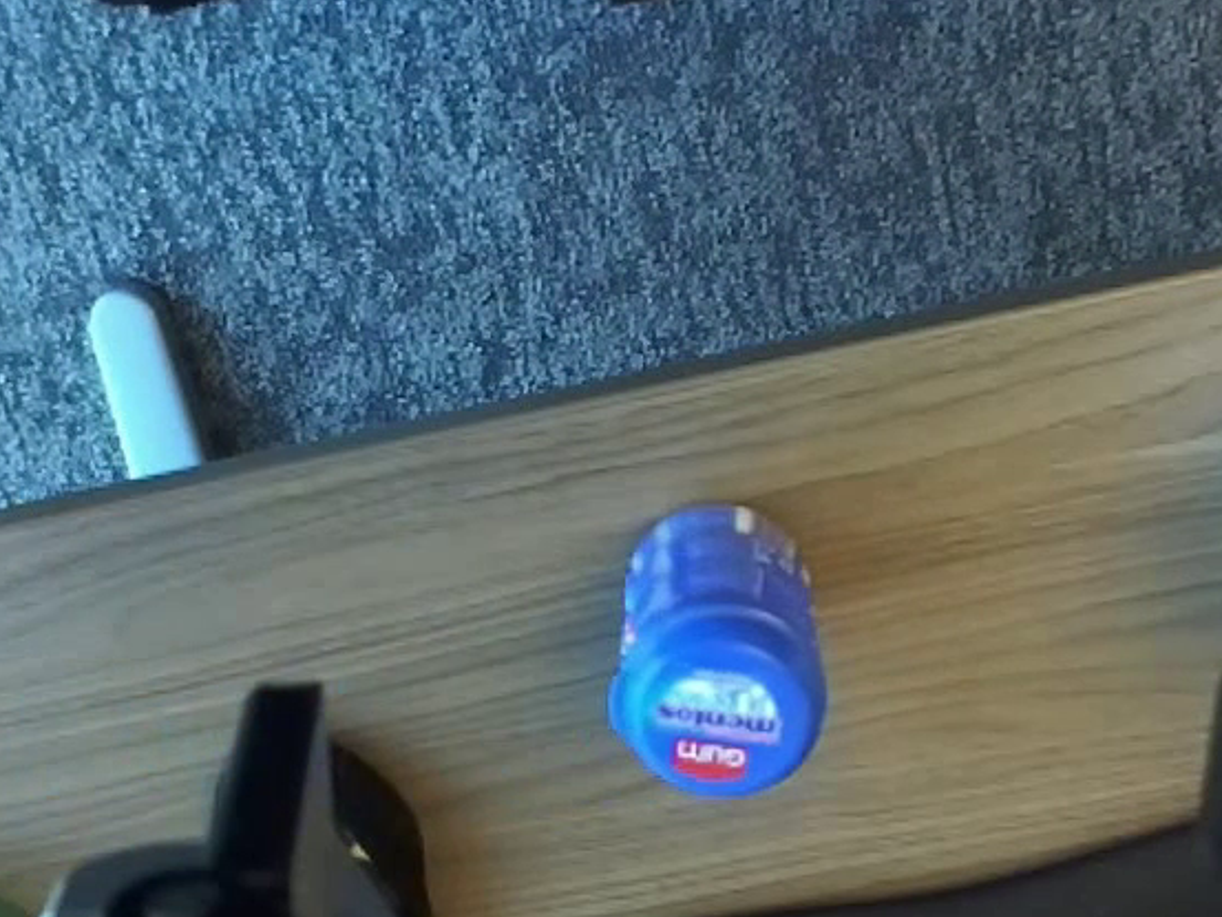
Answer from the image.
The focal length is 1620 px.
Question: Give me the width of the bottle, please. Give it in millimeters. A rough figure will do. Number only.
Answer: 56

Question: Estimate how far from the lens the bottle is. Give it in millimeters. A rough figure will do. Number only.
Answer: 426

